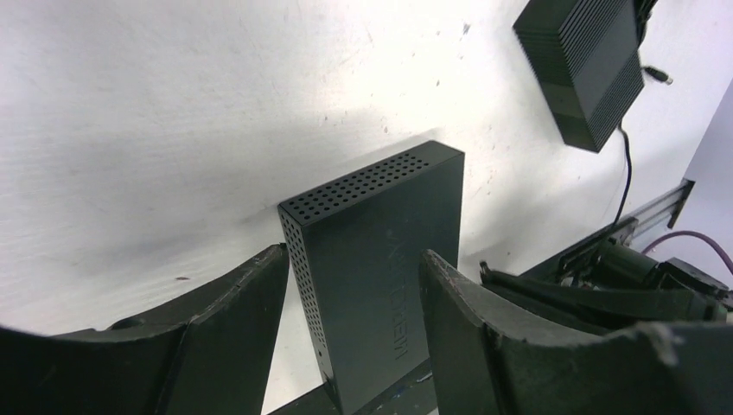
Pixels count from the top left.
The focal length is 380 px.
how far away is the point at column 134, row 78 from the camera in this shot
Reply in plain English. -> 122 millimeters, roughly.
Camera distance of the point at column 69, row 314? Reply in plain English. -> 141 millimeters.
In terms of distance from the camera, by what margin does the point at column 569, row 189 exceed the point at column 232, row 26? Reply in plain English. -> Approximately 226 millimeters.
